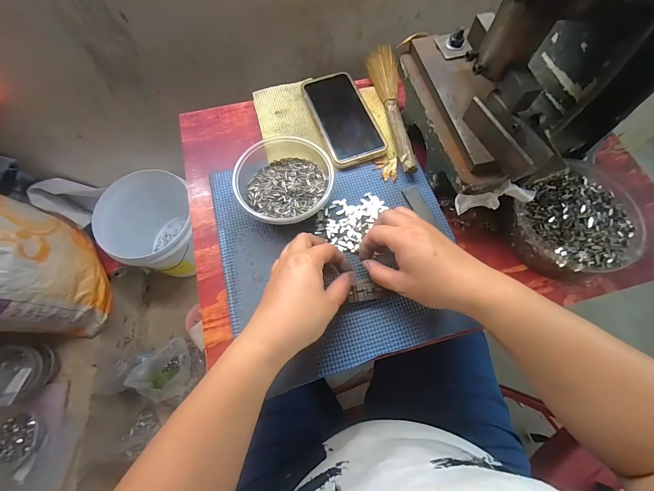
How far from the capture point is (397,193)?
38.5 centimetres

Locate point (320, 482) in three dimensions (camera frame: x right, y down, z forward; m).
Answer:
(-0.006, 0.236, 0.297)

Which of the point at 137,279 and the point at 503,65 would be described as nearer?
the point at 503,65

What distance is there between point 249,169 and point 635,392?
1.423 feet

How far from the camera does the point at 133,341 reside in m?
0.956

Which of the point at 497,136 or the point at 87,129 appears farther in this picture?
the point at 87,129

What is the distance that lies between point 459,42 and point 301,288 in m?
0.352

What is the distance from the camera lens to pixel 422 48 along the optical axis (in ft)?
1.227

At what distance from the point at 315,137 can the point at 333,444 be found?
1.288 ft

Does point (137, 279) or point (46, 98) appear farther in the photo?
point (137, 279)

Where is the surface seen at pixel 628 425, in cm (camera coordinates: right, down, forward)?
(24.1, 14.4, 24.0)

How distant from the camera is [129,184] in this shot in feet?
3.016

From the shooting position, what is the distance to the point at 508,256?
0.365m

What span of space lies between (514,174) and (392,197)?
13.4cm

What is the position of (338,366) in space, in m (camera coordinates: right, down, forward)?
(0.012, 0.126, 0.313)

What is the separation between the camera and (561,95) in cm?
33.2

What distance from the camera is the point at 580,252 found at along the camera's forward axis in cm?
32.5

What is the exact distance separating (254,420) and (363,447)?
0.140 metres

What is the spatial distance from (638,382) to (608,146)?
34.7cm

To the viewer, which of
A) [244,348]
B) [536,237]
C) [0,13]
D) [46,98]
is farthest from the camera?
[46,98]

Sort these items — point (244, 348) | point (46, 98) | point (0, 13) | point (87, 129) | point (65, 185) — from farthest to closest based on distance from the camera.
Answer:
1. point (65, 185)
2. point (87, 129)
3. point (46, 98)
4. point (0, 13)
5. point (244, 348)

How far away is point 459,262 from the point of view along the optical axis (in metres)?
0.259

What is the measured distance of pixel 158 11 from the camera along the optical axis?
504mm
